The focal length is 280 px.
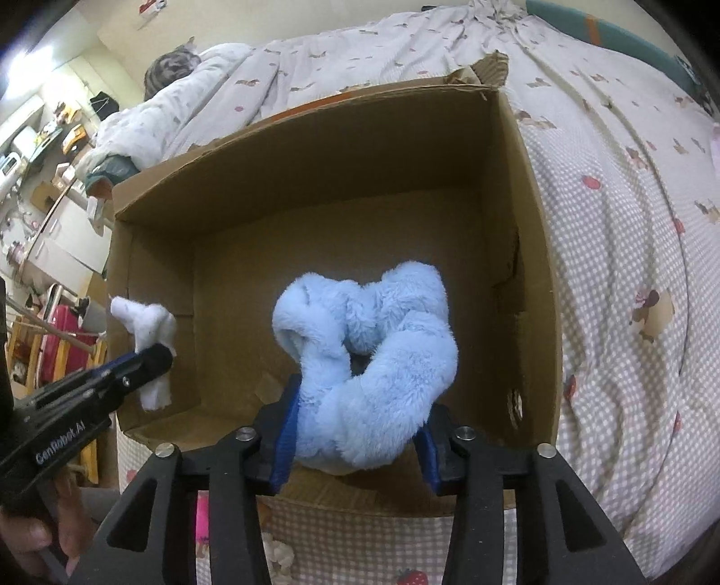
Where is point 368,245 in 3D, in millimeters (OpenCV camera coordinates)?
(8, -49, 202)

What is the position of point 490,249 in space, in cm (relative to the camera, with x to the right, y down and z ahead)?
(8.8, -4.1, 16.5)

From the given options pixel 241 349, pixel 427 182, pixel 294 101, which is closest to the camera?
pixel 427 182

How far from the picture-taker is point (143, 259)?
19.0 centimetres

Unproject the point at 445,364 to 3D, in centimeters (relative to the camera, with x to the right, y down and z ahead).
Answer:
(3.2, 1.9, 9.6)

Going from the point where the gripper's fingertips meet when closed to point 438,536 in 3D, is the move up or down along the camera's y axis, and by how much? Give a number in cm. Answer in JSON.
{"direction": "down", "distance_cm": 11.0}

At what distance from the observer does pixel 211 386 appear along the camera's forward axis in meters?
0.236

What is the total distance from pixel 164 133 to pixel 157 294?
53.1 cm

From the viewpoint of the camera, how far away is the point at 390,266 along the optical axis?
0.197 m

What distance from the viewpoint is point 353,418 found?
0.283ft

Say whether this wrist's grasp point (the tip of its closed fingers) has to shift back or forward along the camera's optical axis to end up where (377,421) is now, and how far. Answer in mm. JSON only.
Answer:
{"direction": "back", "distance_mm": 46}

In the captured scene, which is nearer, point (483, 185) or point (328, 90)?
point (483, 185)

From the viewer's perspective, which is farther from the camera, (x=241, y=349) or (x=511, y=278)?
(x=241, y=349)

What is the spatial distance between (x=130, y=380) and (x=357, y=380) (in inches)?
5.15

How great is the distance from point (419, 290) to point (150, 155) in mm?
632

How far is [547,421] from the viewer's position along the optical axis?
0.272 feet

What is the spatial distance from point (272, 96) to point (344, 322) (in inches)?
29.30

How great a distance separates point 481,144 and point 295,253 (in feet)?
0.526

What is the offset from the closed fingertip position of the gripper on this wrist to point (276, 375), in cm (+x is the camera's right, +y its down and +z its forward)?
(-6.7, 1.5, 8.5)

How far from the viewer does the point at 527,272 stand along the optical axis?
10.3cm

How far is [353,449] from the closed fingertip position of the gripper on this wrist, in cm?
4.5

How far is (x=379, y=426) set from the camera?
82 millimetres

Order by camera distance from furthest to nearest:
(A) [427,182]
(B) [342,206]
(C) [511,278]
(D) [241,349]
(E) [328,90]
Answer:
(E) [328,90]
(D) [241,349]
(B) [342,206]
(A) [427,182]
(C) [511,278]

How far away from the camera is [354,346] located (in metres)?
0.121

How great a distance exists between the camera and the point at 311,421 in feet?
0.316

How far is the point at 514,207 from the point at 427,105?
63 mm

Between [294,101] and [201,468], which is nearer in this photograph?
[201,468]
